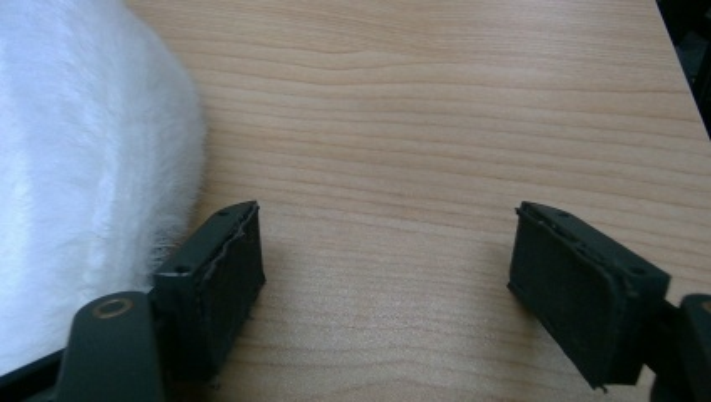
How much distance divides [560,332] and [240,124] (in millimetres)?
117

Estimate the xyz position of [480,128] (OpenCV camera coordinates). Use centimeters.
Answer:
(4.6, -2.6, 13.3)

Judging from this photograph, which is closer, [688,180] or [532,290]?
[532,290]

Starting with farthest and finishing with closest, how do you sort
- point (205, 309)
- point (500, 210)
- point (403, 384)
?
point (500, 210) → point (403, 384) → point (205, 309)

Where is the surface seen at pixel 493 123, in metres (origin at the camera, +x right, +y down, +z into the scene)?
(0.051, -0.029, 0.134)

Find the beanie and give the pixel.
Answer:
(83, 168)

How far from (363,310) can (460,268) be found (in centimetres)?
3.2

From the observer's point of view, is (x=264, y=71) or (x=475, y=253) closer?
(x=475, y=253)

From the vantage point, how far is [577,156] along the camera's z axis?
126mm

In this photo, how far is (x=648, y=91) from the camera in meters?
0.142

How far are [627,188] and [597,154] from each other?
15 millimetres

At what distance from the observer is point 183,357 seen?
0.064 metres

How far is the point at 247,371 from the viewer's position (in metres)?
0.098

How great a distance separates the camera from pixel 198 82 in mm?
146

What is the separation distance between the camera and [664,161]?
4.93 inches

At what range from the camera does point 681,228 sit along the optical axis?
0.371ft

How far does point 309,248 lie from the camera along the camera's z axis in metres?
0.111
